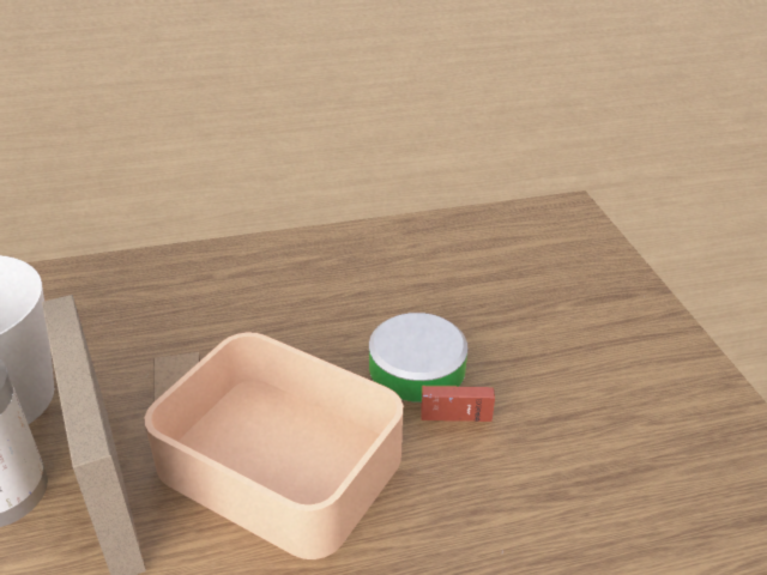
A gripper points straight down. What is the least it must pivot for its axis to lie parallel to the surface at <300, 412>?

Approx. 90 deg.

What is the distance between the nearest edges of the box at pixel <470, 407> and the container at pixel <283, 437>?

Approx. 1.2 inches.

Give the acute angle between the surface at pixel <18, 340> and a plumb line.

Approx. 7 deg.

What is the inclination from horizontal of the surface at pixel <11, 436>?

Approx. 90 deg.

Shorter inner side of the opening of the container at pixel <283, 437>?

Approx. 4.7 inches.

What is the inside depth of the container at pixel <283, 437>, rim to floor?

Approx. 2.0 inches.

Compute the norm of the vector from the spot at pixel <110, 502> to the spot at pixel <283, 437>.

Approx. 6.7 inches.

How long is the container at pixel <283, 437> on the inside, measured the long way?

Approx. 6.2 inches.

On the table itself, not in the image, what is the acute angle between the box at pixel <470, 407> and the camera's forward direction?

Approx. 89 deg.

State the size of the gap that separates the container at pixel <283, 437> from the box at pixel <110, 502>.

Approx. 1.0 inches.

